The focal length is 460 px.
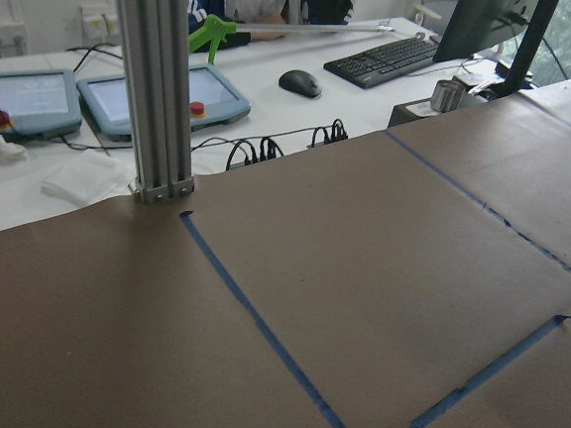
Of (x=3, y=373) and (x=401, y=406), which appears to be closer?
(x=3, y=373)

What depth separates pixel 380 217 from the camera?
55.1cm

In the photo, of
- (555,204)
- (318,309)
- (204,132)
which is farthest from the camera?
(204,132)

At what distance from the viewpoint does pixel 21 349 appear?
0.384 metres

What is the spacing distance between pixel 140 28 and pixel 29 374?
0.308 meters

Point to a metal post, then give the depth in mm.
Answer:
(155,88), 436 mm

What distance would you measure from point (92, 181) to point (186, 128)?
0.659 feet

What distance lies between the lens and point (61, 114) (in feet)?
2.319

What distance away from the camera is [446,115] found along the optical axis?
0.708 metres

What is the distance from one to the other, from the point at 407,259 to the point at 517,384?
0.542 ft

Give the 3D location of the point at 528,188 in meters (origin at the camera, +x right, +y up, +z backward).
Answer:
(0.339, 0.035, -0.639)

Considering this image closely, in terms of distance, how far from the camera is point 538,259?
1.839 ft

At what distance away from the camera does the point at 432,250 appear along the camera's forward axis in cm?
53.6

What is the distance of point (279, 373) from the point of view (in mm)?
414

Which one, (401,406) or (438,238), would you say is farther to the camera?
(438,238)

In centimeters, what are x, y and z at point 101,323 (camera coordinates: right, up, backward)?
(-16.3, -9.7, -41.0)

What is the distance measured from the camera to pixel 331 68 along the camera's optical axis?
0.986m

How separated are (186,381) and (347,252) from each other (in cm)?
21.8
